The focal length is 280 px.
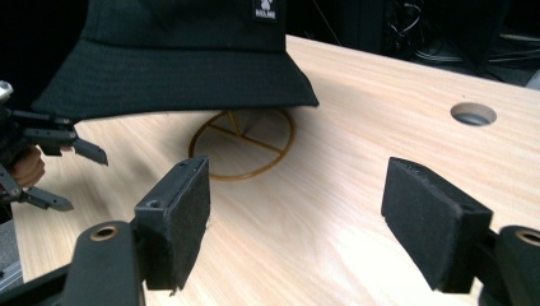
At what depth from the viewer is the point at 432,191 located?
0.241 ft

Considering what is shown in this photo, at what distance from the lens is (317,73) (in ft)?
1.621

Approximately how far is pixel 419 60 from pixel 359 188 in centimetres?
160.2

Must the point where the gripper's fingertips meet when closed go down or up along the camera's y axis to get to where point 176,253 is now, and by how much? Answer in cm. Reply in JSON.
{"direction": "down", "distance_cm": 1.8}

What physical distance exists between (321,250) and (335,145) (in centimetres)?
14.4

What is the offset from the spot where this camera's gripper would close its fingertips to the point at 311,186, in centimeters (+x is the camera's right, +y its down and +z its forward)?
(4.0, 3.3, 21.3)

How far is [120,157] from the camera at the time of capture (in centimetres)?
44.4

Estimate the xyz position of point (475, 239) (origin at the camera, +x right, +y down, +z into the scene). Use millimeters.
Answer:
(49, 20, 65)

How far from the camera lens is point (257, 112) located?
0.450 metres

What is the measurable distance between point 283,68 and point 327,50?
1.094ft

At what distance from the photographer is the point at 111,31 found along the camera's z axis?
0.215m

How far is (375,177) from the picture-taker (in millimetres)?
316

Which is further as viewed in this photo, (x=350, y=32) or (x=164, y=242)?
(x=350, y=32)

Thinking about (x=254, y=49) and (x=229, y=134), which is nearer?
(x=254, y=49)

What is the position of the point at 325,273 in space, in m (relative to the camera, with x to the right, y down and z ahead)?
(0.052, 0.111, 0.255)

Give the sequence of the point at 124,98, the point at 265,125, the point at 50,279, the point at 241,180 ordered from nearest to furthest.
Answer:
the point at 50,279
the point at 124,98
the point at 241,180
the point at 265,125

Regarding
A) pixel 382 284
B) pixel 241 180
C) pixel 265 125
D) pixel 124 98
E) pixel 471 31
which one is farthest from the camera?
pixel 471 31

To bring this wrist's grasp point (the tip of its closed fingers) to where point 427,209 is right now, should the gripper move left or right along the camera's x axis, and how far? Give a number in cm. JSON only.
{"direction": "right", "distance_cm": 3.4}

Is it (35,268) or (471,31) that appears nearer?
(35,268)

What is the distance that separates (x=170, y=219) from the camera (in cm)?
6.5

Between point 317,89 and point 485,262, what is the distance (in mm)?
418

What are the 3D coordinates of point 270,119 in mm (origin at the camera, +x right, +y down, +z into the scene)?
(2, -52, 431)

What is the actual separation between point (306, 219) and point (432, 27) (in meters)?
1.780

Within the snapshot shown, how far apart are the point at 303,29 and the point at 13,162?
141.3 cm

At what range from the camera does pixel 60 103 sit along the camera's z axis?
0.204 meters

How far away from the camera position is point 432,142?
0.335 meters

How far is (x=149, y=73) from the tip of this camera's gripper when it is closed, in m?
0.155
